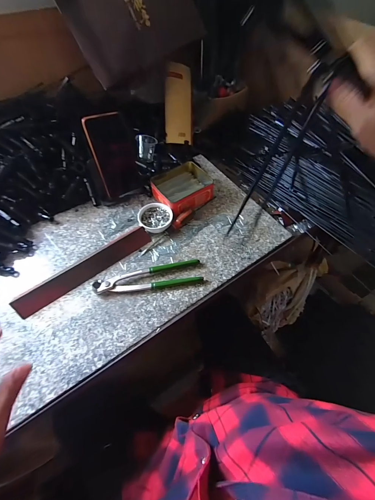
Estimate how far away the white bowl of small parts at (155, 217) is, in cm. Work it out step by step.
Opposite edges: (137, 217), (173, 217)
Real size parallel to the image plane ≈ 7.8 cm
Apparent size = 173 − 137 = 36 px
Focal length ≈ 240 px
Distance from the camera = focal length × real size ÷ apparent size = 240 × 7.8 ÷ 36 = 52.0 cm
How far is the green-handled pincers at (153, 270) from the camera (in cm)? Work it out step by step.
Opposite edges: (93, 282), (200, 263)
Real size parallel to the image plane ≈ 20.6 cm
Apparent size = √((200 − 93)² + (282 − 263)²) = 109 px
Distance from the camera = focal length × real size ÷ apparent size = 240 × 20.6 ÷ 109 = 45.4 cm
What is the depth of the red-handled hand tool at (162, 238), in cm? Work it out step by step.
Opposite edges: (142, 255), (190, 209)
Real size parallel to the image plane ≈ 14.2 cm
Apparent size = √((190 − 142)² + (255 − 209)²) = 66 px
Distance from the camera = focal length × real size ÷ apparent size = 240 × 14.2 ÷ 66 = 51.6 cm
